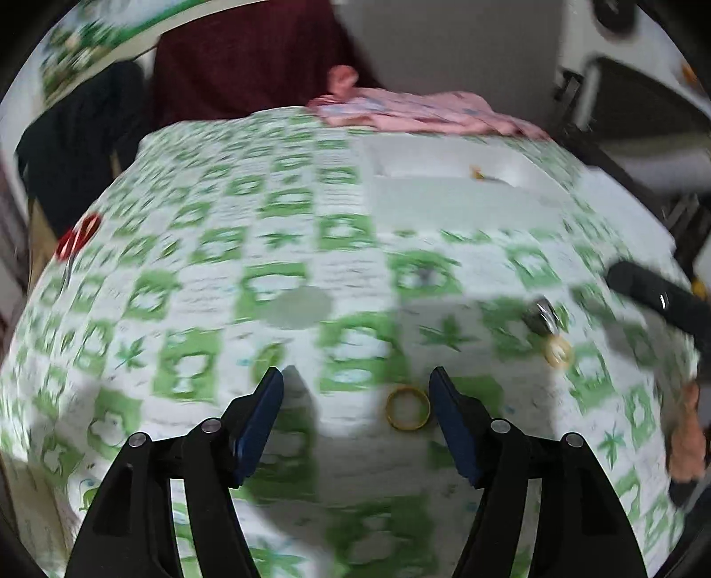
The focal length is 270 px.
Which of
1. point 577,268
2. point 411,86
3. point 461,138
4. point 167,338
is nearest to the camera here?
point 167,338

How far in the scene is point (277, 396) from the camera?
0.106 m

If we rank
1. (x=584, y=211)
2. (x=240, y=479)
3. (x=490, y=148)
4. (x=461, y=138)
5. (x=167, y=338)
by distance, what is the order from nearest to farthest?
(x=240, y=479) < (x=167, y=338) < (x=490, y=148) < (x=584, y=211) < (x=461, y=138)

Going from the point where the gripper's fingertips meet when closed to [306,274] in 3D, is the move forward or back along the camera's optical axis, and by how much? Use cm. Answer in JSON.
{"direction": "forward", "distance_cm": 3.5}

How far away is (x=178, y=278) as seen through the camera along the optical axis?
162mm

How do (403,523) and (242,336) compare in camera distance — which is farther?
(242,336)

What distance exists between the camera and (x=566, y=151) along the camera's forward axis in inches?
17.09

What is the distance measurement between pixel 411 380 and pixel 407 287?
2.31 inches

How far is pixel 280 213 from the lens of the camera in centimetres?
20.7

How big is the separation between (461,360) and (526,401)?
43 millimetres

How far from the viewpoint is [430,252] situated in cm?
18.2

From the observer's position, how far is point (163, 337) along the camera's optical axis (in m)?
0.132

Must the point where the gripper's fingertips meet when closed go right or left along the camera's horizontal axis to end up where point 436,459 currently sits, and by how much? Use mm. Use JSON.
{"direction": "right", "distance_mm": 34}

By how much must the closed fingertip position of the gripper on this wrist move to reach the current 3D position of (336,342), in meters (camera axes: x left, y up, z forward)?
(0.010, 0.015, 0.006)

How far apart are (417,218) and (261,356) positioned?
0.460 feet

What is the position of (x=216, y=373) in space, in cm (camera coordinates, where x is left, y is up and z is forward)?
(7.1, -3.5, 12.2)

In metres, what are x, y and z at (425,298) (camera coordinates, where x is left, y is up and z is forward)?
(-0.040, 0.003, 0.156)

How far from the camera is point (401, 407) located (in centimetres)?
11.6

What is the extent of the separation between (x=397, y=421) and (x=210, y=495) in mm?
84

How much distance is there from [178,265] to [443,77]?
849mm

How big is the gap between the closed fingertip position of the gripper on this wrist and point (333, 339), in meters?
0.021

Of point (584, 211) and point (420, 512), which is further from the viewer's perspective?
point (584, 211)

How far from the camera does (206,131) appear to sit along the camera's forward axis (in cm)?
39.1

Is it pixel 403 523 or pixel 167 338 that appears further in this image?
pixel 167 338

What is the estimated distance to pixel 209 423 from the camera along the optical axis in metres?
0.071

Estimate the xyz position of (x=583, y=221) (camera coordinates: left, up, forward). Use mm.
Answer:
(-271, 98, 233)

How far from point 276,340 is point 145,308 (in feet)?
0.340
